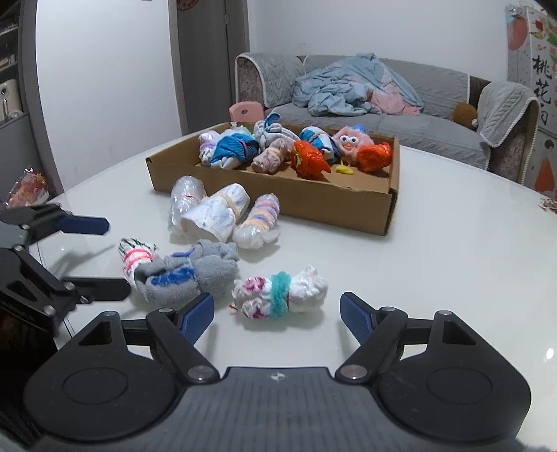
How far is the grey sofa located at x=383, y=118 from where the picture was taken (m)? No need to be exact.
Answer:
1.14 metres.
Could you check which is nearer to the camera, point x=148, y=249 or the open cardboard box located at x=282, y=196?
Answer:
Point x=148, y=249.
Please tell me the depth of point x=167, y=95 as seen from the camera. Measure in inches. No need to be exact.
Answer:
52 inches.
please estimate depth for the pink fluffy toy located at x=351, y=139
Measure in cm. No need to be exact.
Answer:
36 centimetres.
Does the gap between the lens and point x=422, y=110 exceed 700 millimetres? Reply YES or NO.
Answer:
YES.
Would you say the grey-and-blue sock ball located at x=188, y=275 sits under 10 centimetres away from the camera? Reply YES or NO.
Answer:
NO.
